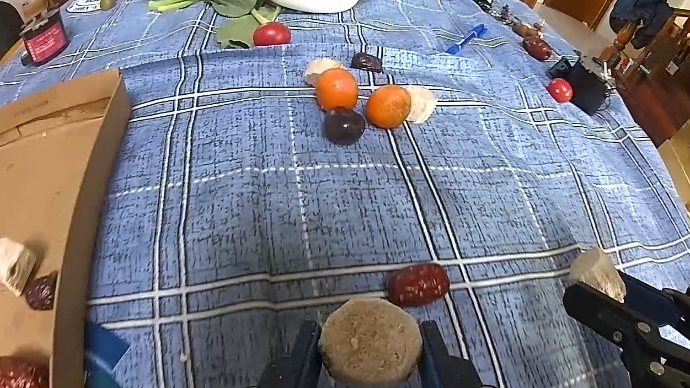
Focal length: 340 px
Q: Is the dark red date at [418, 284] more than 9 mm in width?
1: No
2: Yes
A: 2
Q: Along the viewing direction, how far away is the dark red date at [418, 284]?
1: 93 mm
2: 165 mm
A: 2
